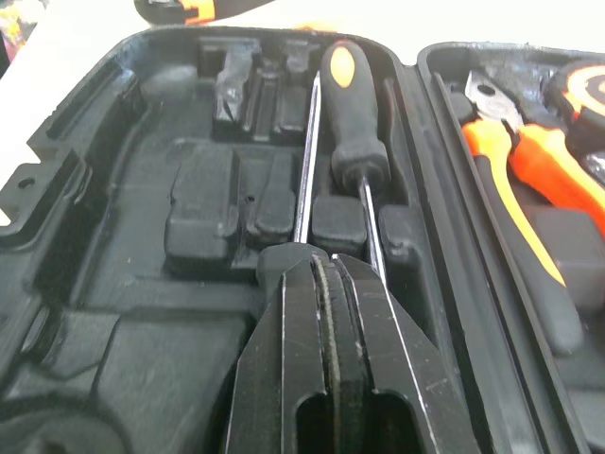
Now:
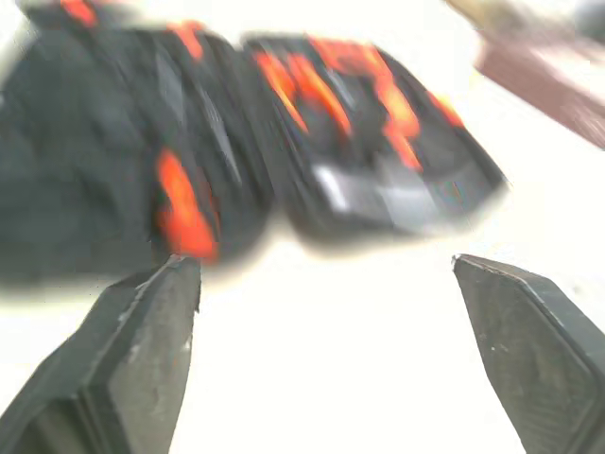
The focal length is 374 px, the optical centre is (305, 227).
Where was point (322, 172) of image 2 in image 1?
out of view
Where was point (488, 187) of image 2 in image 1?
out of view
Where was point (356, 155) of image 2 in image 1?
out of view
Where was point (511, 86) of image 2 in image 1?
out of view
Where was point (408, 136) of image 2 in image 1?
out of view
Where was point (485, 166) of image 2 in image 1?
out of view
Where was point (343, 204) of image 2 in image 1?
out of view
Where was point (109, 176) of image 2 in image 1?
[153, 414]
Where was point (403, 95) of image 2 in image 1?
out of view
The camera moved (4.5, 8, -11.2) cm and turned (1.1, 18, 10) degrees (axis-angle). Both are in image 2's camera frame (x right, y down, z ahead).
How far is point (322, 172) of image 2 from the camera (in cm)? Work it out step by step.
Same point in image 1: out of view, so can't triangulate
Estimated depth ≈ 21.8 cm
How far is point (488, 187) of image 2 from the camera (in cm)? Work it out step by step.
Same point in image 1: out of view, so can't triangulate
Estimated depth ≈ 24.4 cm
